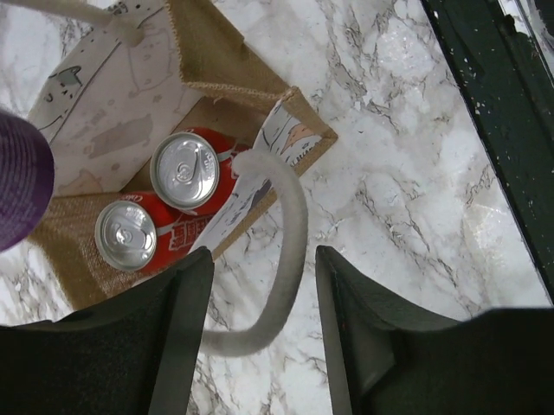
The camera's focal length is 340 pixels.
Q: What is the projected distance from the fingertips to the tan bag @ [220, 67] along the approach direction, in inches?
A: About 6 in
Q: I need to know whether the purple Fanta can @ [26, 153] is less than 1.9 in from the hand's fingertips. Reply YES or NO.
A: NO
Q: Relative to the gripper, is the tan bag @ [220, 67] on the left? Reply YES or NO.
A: YES
